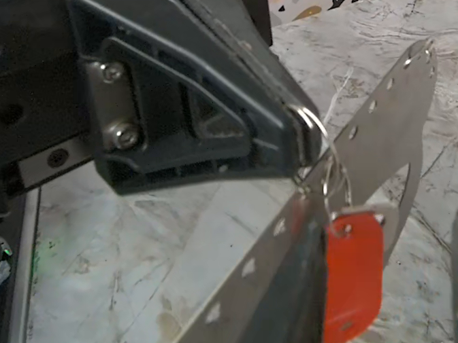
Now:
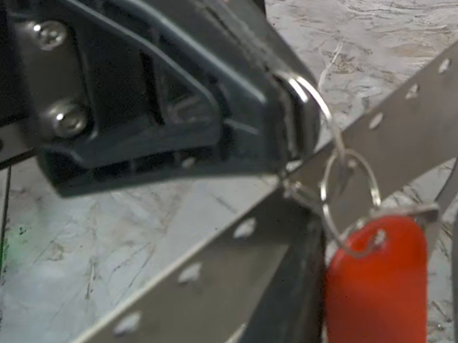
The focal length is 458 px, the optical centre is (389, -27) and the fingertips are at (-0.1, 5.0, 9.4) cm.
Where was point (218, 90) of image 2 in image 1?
[247, 117]
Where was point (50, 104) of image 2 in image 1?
[109, 123]
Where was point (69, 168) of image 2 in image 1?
[126, 172]
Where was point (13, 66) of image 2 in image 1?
[81, 95]
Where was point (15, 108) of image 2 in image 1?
[79, 126]
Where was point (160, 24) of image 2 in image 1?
[203, 69]
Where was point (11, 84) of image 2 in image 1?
[79, 109]
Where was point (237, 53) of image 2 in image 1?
[261, 92]
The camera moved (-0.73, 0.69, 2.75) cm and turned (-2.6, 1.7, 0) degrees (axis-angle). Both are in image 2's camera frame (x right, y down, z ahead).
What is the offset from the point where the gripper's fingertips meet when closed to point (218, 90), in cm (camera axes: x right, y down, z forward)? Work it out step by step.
In image 1: (247, 117)
Lens distortion: small, but non-square pixels can throw off triangulation
Depth by eye ≈ 8.4 cm
Right of the camera = (x − centre x) × depth / focal length = (218 − 389) × 8.4 / 458 = -3.1 cm
Down from the camera = (y − centre y) × depth / focal length = (90 − (-27)) × 8.4 / 458 = 2.1 cm
From the fingertips = (right, down, depth) − fingertips = (-3.1, 2.1, 8.4) − (-0.1, 5.0, 9.4) = (-3.0, -2.9, -1.0) cm
Is that point where the fingertips would close? no
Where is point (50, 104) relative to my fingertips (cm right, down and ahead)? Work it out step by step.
In image 1: (109, 123)
Lens distortion: small
Without the rotation = (109, 123) rotated by (2.6, -1.7, 0) degrees = (94, 103)
Shift in x = 94 − 50 = 44 px
Pixels from centre = 94 − 389 = -295 px
Depth = (focal length × move right − pixels from centre × move ahead) / shift = (458 × (-0.73) − (-295) × 2.75) / 44 = (-334.34 − (-811.25)) / 44 = 476.91 / 44 = 10.8 cm
Right of the camera ≈ -8.0 cm
Down from the camera ≈ 2.9 cm
From the fingertips = (right, down, depth) − fingertips = (-8.0, 2.9, 10.8) − (-0.1, 5.0, 9.4) = (-7.9, -2.1, 1.4) cm
Is that point where the fingertips would close? no
